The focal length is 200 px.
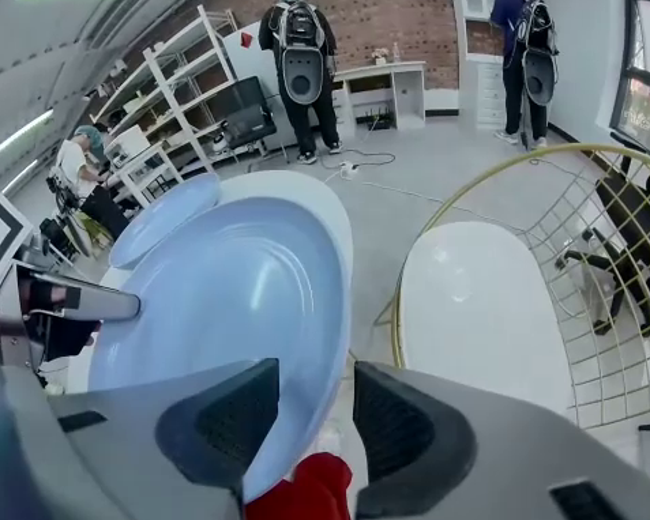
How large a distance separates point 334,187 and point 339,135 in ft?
3.810

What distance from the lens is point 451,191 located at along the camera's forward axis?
1.180 meters

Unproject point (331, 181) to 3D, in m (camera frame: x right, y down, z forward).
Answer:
(0.055, -0.609, 1.548)

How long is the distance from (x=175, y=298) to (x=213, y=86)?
345.7 cm

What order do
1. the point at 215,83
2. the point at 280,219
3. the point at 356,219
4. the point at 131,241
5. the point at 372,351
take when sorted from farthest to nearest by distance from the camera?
1. the point at 215,83
2. the point at 356,219
3. the point at 372,351
4. the point at 131,241
5. the point at 280,219

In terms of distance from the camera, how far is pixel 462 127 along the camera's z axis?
5.923 ft

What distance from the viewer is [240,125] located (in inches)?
65.69

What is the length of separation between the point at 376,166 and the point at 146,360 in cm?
174.2

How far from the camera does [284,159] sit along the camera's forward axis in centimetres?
210.6

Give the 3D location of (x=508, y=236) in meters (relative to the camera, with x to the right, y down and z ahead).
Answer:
(0.371, -0.048, 0.339)

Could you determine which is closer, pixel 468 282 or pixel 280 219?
pixel 280 219

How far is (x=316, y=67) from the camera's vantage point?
1.257 m

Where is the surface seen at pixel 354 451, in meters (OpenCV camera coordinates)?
(0.103, 0.622, 0.528)

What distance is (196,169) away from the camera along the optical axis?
2921mm

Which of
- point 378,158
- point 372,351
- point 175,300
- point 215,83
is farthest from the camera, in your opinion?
point 215,83

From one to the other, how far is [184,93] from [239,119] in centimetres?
180.1

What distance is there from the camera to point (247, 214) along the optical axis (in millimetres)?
151

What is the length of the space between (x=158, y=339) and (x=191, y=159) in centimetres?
388.5

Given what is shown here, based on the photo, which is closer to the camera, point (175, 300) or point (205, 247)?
point (205, 247)

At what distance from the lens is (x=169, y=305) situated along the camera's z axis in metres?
0.186

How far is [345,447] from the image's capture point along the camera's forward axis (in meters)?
0.539

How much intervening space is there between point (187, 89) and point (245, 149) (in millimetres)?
1438

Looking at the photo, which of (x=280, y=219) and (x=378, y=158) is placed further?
(x=378, y=158)
